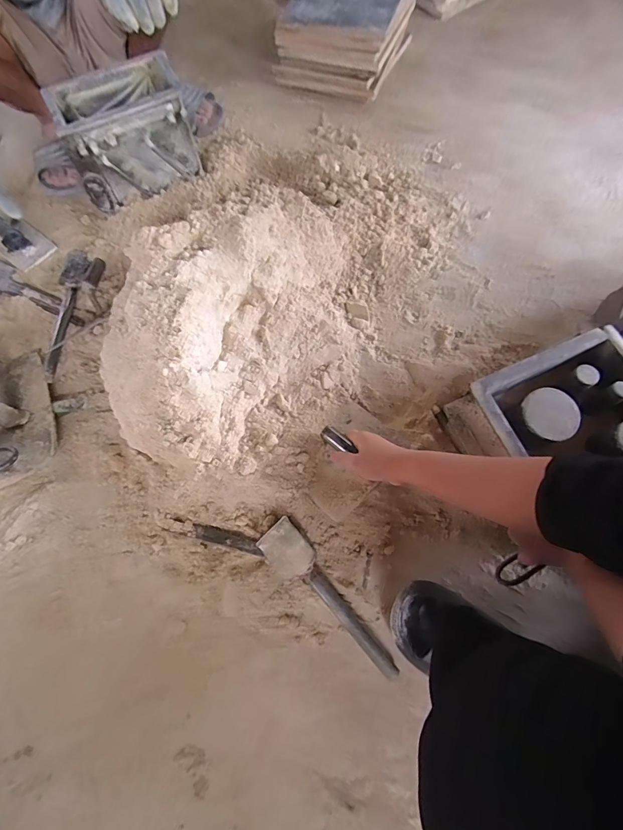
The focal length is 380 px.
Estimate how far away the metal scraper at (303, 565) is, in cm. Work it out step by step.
Edge pixels: (269, 530), (399, 675)
Physical size ≈ 28.1 cm
Size in pixels = sqrt((399 - 269)^2 + (675 - 530)^2) = 195 px
Distance = focal length * physical size / size in pixels = 380 * 28.1 / 195 = 54.8 cm
